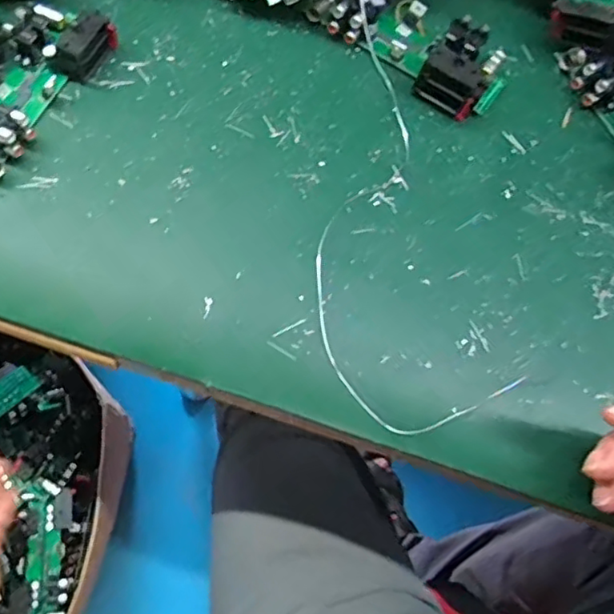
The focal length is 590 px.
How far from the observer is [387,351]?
342 mm

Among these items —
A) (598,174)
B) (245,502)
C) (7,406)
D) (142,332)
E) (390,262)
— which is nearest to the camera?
(142,332)

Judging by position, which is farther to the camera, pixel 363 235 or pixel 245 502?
pixel 245 502

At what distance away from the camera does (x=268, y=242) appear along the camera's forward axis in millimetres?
350

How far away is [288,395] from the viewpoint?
1.038 ft

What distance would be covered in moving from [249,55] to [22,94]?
0.15m

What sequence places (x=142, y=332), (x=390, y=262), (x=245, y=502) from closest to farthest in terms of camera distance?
(x=142, y=332), (x=390, y=262), (x=245, y=502)

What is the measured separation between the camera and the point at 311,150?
375 millimetres

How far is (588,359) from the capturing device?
36.7cm

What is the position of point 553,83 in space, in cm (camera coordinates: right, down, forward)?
(16.7, -15.8, 42.8)

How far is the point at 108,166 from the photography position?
0.35 metres

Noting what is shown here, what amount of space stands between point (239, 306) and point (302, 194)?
0.08 m

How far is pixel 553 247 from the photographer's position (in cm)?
38.6

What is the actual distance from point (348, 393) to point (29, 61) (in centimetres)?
28.9

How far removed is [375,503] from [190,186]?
361mm

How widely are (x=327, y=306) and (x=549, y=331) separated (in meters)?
0.13

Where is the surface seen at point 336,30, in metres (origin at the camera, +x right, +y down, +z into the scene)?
(0.019, -0.192, 0.396)

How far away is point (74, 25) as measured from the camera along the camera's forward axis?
0.34m

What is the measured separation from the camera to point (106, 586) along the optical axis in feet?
2.92

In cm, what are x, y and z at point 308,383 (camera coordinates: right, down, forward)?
(-0.2, 3.9, 32.4)

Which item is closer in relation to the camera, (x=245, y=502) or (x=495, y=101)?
(x=495, y=101)

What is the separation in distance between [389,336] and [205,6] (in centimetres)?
26.5

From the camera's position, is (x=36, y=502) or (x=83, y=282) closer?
(x=83, y=282)
